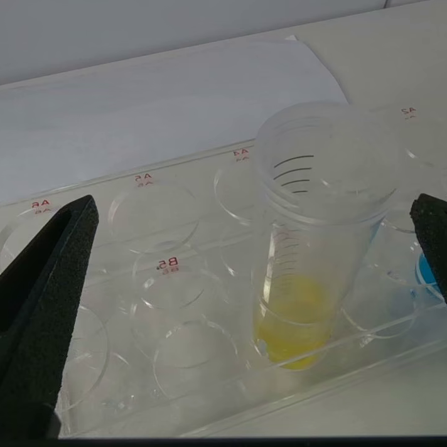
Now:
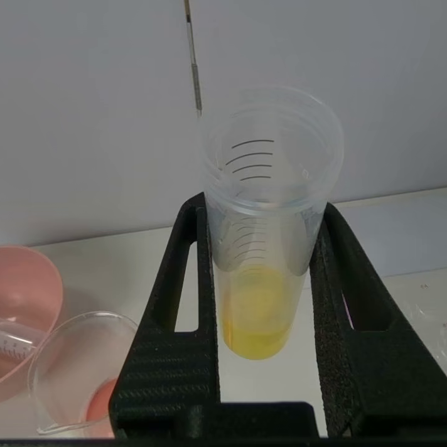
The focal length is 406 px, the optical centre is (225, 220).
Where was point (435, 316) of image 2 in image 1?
[224, 229]
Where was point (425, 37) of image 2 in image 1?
out of view
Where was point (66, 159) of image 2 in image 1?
out of view
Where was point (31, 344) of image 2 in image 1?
out of view
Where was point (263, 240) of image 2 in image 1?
moved
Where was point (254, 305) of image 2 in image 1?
moved
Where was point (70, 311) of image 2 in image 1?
out of view
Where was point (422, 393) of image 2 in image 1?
on the gripper
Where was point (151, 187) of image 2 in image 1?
out of view
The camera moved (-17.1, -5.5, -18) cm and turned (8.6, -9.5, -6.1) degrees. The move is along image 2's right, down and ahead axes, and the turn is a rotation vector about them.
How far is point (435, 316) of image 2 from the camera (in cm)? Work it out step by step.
Match in image 1: (224, 229)
Lens distortion: small
With the camera's turn undone = (224, 229) rotated by (-8.6, 9.5, 6.1) degrees = (288, 295)
Parallax in x = 288 − 435 = -147 px
Pixels from centre = 288 − 225 = 63 px
Depth = (focal length × move right − pixels from centre × move ahead) / parallax = (406 × (-17.1) − 63 × (-18)) / (-147) = (-6942.6 − (-1134)) / (-147) = -5808.6 / (-147) = 39.5 cm
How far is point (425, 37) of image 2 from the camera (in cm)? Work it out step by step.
Match in image 1: out of view, so can't triangulate
Depth by eye ≈ 36.4 cm
